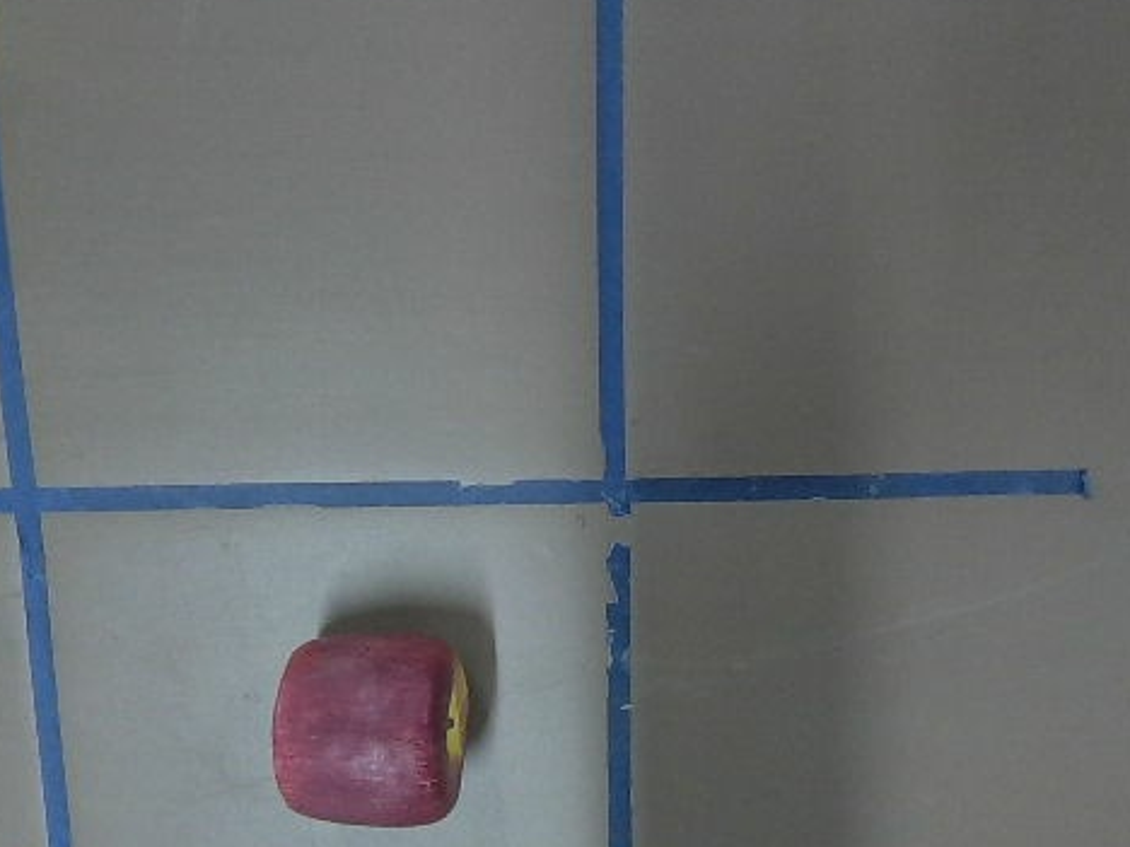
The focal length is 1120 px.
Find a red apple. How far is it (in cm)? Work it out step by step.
Pixel: (373, 705)
Opposite edges: (370, 635), (370, 824)
Size in the image = 824 − 635 = 189 px
True size ≈ 7.0 cm
Depth = focal length × true size ÷ size in the image = 1120 × 7.0 ÷ 189 = 41.5 cm
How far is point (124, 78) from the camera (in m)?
0.43
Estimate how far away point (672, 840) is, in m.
0.48
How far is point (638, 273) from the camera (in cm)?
44.1
